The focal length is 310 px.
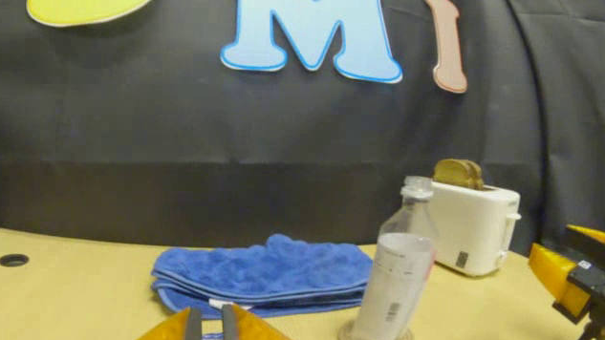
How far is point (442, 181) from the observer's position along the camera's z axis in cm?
54.6

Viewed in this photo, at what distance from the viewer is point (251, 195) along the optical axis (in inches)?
21.87

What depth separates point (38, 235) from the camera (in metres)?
0.447

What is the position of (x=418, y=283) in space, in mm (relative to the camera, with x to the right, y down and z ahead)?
(113, 112, 249)

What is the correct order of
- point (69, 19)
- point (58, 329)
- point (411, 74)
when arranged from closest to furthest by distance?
point (58, 329), point (69, 19), point (411, 74)

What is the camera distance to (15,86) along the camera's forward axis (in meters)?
0.359

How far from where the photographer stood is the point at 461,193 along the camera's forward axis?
0.487m

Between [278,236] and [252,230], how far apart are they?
0.294ft

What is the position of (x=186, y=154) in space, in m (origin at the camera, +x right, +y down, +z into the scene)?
(-0.200, -0.032, 0.505)

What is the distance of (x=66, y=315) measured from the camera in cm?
24.2

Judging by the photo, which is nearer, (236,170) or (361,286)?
(361,286)

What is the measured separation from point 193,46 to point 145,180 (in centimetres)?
29.6

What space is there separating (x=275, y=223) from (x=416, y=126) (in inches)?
15.36

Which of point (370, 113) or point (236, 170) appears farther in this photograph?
point (370, 113)

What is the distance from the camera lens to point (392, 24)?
614mm

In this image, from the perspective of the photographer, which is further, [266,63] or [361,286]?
[266,63]

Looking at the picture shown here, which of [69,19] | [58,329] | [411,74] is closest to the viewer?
[58,329]

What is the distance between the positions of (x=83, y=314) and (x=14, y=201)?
14.54 inches

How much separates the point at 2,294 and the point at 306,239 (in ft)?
1.788

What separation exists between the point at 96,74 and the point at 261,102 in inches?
12.22

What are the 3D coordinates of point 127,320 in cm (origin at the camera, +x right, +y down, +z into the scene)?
(-19.1, 20.6, 27.6)

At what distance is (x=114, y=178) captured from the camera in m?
0.466

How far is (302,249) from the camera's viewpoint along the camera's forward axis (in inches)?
19.16
